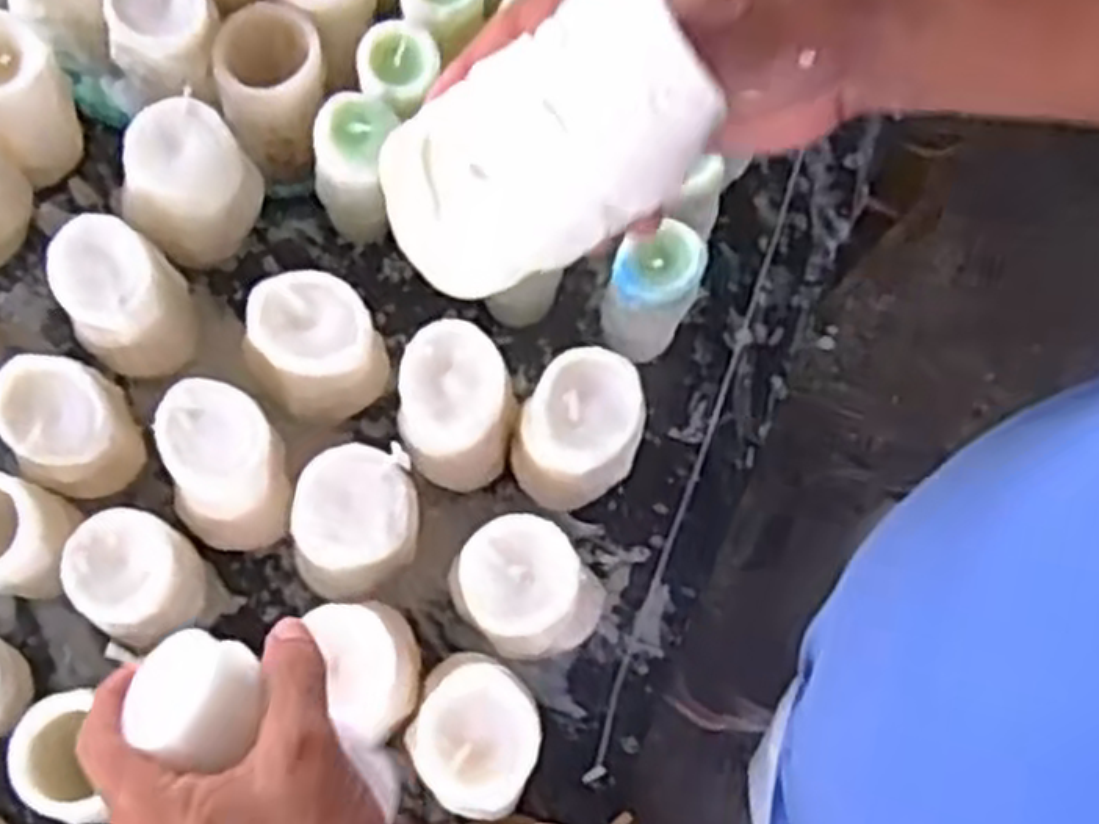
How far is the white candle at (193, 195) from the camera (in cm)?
67.0
